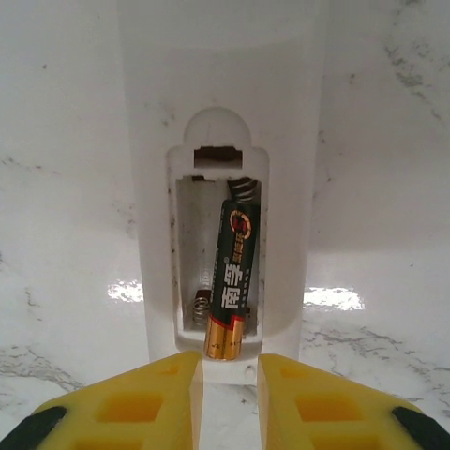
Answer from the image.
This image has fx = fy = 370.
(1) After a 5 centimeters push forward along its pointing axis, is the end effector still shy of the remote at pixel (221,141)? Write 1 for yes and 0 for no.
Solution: 0
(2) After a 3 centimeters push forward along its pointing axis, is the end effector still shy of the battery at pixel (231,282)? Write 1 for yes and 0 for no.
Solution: 0
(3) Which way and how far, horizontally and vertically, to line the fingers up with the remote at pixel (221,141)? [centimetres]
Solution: left by 0.2 centimeters and up by 5.4 centimeters
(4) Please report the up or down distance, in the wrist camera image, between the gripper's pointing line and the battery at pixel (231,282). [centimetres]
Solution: up by 1.6 centimeters
